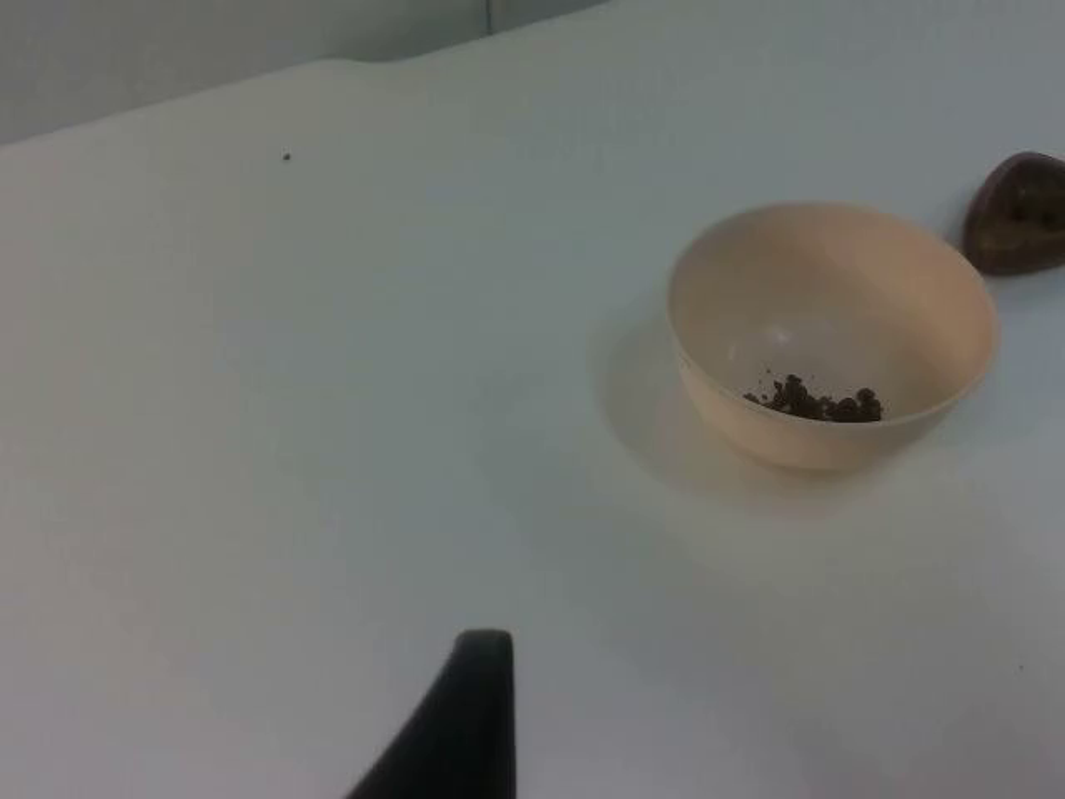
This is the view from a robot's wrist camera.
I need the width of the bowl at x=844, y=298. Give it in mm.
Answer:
140 mm
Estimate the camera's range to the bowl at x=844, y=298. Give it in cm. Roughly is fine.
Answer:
52 cm
